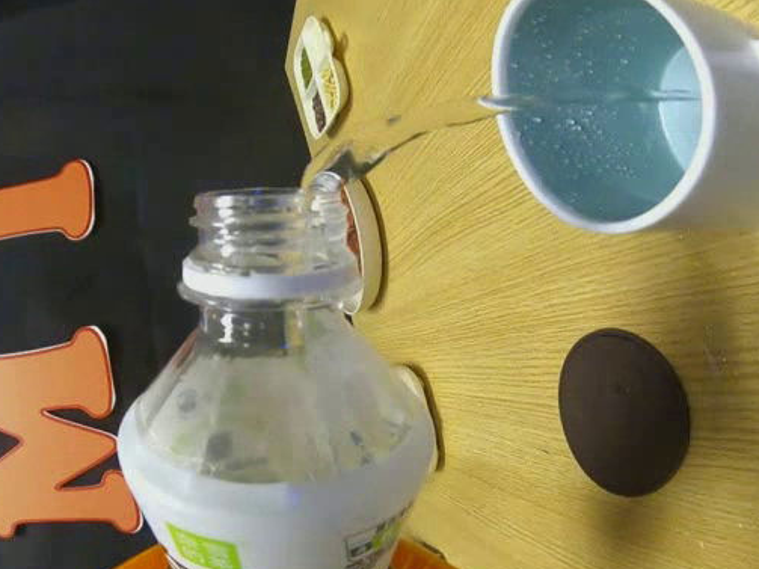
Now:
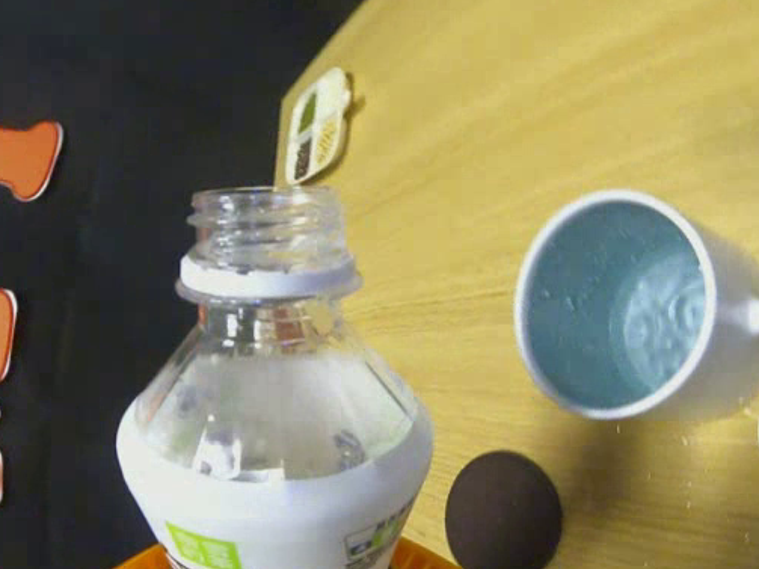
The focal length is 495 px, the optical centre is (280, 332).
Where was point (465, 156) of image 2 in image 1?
[446, 48]
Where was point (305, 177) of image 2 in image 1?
[326, 127]
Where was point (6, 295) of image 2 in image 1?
[92, 330]
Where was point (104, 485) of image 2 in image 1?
hidden
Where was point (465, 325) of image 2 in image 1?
[518, 212]
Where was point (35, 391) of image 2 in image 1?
hidden
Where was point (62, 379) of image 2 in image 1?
hidden
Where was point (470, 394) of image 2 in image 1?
[544, 279]
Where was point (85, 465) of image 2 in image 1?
hidden
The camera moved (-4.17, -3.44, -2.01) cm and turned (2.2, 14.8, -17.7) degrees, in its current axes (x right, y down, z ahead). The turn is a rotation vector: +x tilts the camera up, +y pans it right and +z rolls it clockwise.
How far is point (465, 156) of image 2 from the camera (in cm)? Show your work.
Same point in image 1: (446, 48)
Lens distortion: too large to triangulate
Depth by eye ~ 38.2 cm
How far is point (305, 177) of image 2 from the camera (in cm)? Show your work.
Same point in image 1: (326, 127)
Lens distortion: too large to triangulate
Depth by eye ~ 63.4 cm
